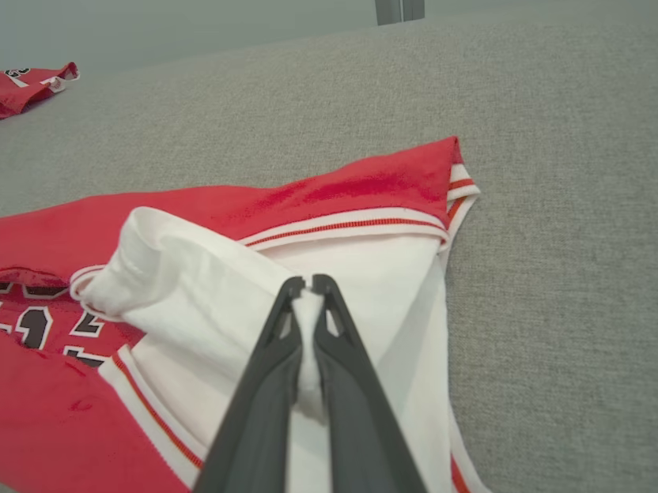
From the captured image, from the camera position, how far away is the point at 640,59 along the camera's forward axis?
245 mm

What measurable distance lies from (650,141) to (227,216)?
21.3cm

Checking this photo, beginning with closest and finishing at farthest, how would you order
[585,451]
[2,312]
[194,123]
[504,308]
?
[585,451] → [504,308] → [2,312] → [194,123]

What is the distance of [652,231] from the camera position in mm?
171

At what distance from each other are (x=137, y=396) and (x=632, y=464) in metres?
0.177

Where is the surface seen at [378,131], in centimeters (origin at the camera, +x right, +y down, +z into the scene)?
(3.0, -7.0, 24.4)

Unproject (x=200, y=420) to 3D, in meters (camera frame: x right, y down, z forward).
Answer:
(-0.049, 0.067, 0.144)

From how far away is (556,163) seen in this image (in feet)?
0.663

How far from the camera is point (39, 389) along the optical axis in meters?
0.175

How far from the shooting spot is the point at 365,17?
0.629 metres

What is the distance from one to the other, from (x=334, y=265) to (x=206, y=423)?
0.078 m

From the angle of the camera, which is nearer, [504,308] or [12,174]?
[504,308]

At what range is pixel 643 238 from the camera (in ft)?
0.557

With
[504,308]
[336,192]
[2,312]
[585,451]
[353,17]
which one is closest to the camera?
[585,451]

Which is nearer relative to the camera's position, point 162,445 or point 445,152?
point 162,445

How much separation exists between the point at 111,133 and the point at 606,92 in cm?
35.6

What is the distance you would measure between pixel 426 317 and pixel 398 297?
0.014 m

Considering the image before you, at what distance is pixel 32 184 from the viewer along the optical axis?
0.989 feet

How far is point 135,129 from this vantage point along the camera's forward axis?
31.8 cm

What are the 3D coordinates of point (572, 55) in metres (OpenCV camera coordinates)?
(0.154, -0.122, 0.260)

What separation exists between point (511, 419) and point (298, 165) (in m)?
0.169

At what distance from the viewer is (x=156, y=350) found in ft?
0.527

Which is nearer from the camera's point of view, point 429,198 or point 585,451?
point 585,451
